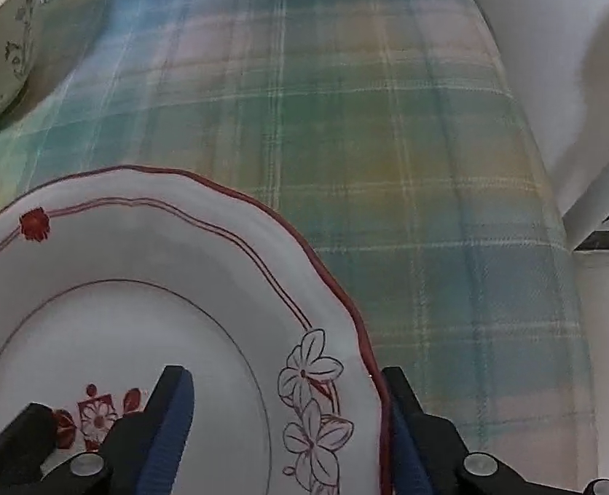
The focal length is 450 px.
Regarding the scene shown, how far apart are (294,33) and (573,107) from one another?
471mm

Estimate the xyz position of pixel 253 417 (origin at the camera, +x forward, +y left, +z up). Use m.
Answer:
(0.123, 0.015, -0.049)

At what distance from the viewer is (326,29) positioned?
0.210 metres

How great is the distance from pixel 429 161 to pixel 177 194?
97mm

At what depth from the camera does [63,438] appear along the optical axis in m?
0.127

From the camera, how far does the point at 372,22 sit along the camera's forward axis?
8.26 inches

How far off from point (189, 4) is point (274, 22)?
0.061m

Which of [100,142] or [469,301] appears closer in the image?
[469,301]

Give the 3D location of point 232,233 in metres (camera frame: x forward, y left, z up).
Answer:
(0.123, 0.020, 0.004)

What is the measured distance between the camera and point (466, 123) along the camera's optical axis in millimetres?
176

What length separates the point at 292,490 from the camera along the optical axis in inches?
4.10

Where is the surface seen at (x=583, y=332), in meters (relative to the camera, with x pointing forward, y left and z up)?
(0.139, -0.102, -0.030)

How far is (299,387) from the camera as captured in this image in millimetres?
111

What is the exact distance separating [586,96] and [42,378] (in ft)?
2.041

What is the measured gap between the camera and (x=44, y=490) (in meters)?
0.063

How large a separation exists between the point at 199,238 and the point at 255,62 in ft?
0.380

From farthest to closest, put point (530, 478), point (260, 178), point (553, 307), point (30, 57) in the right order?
point (30, 57), point (260, 178), point (553, 307), point (530, 478)

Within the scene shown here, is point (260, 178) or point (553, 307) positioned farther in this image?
point (260, 178)

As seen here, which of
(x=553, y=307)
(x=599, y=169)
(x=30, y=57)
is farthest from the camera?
(x=599, y=169)

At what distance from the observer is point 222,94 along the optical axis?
7.70 inches

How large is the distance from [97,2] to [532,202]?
293 millimetres

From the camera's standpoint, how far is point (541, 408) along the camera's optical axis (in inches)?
4.94

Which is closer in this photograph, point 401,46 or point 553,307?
point 553,307
